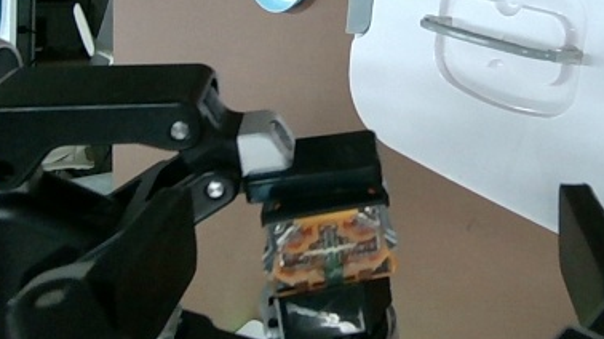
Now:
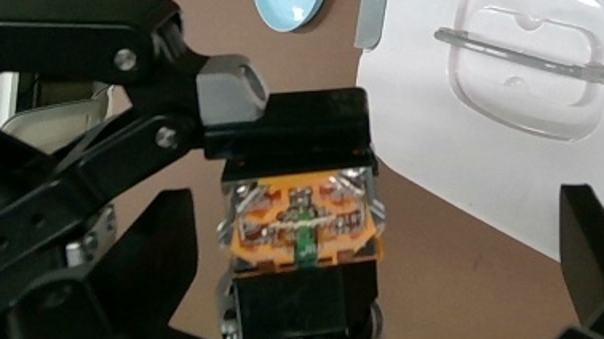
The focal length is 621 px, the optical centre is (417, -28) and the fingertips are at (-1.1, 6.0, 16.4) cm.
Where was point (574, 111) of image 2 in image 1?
[551, 90]
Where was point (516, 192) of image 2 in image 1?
[502, 164]
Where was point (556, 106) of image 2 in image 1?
[535, 85]
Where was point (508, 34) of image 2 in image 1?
[489, 19]
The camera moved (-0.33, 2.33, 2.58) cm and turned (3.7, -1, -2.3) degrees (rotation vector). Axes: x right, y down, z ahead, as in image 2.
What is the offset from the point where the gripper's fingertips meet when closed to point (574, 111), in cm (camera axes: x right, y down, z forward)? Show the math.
Same point in image 1: (551, 90)
Lens distortion: small
Without the rotation = (551, 90) rotated by (-3.7, 1, 2.3) degrees = (559, 138)
Disparity in y = 138 − 111 = 27 px
Pixels from centre = 138 − (-28) = 166 px
Depth = (focal length × move down − pixels from centre × move ahead) ÷ disparity = (621 × 2.33 − 166 × 2.58) ÷ 27 = (1446.93 − 428.28) ÷ 27 = 1018.65 ÷ 27 = 37.7 cm
Right of the camera = (x − centre x) × depth ÷ focal length = (574 − 417) × 37.7 ÷ 621 = 9.5 cm
Down from the camera = (y − centre y) × depth ÷ focal length = (111 − (-28)) × 37.7 ÷ 621 = 8.4 cm
Offset = (right, down, depth) − fingertips = (9.5, 8.4, 37.7) − (-1.1, 6.0, 16.4) = (10.6, 2.4, 21.3) cm
Would the fingertips close on that exact spot? no
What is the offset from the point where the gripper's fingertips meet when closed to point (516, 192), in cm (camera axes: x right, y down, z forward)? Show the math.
Same point in image 1: (502, 164)
Lens distortion: small
Without the rotation = (502, 164) rotated by (-3.7, 1, 2.3) degrees = (506, 213)
Disparity in y = 213 − 192 = 21 px
Pixels from centre = 213 − (-28) = 241 px
Depth = (focal length × move down − pixels from centre × move ahead) ÷ disparity = (621 × 2.33 − 241 × 2.58) ÷ 21 = (1446.93 − 621.78) ÷ 21 = 825.15 ÷ 21 = 39.3 cm
Right of the camera = (x − centre x) × depth ÷ focal length = (516 − 417) × 39.3 ÷ 621 = 6.3 cm
Down from the camera = (y − centre y) × depth ÷ focal length = (192 − (-28)) × 39.3 ÷ 621 = 13.9 cm
Offset = (right, down, depth) − fingertips = (6.3, 13.9, 39.3) − (-1.1, 6.0, 16.4) = (7.4, 7.9, 22.9) cm
Would the fingertips close on that exact spot? no
